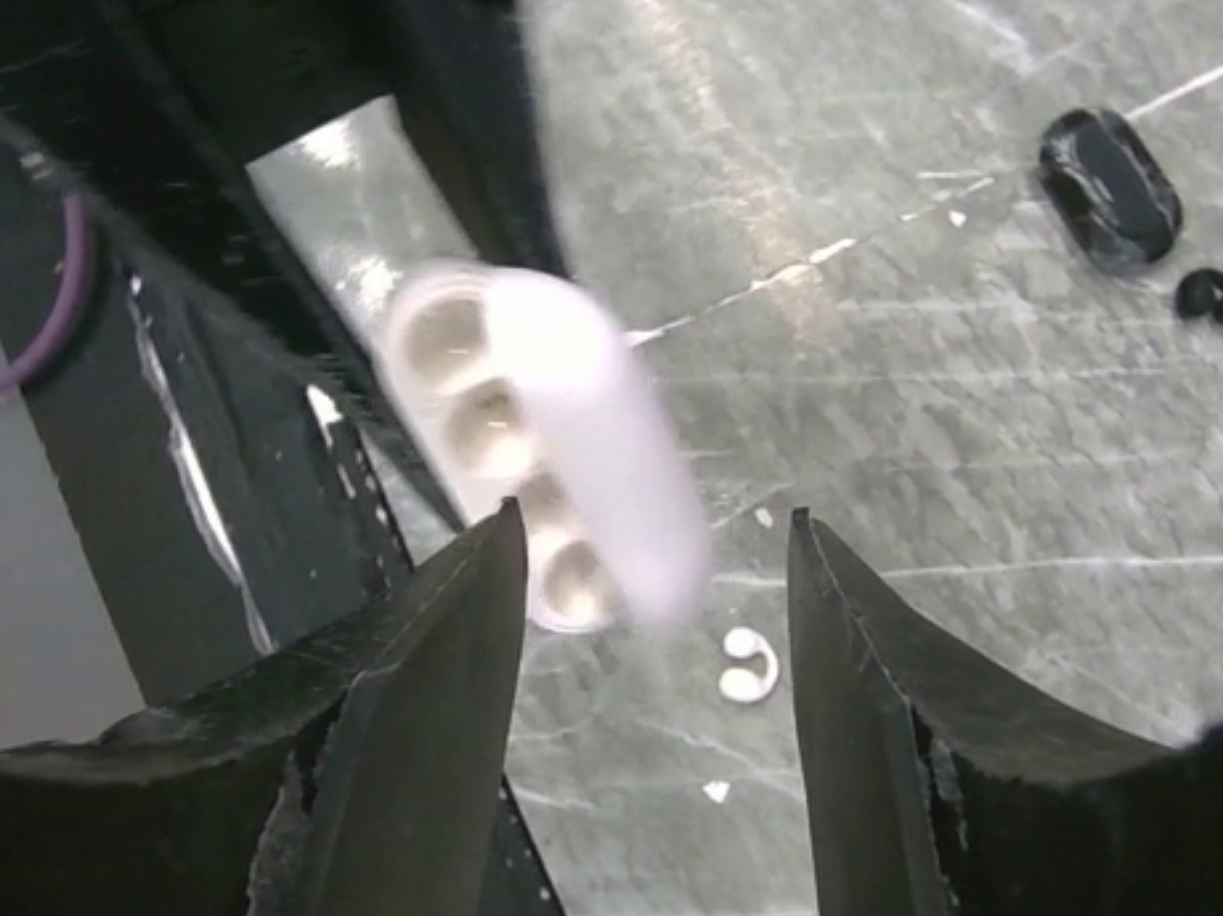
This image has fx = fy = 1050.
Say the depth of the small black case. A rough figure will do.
Maybe 39 cm.

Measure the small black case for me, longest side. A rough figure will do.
Roughly 7 cm.

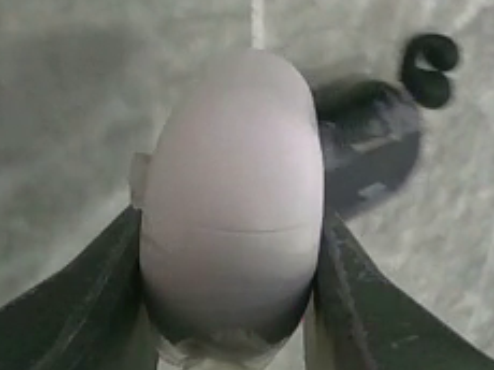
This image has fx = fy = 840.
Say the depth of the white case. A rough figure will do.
Maybe 10 cm.

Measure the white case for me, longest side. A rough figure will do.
Roughly 4 cm.

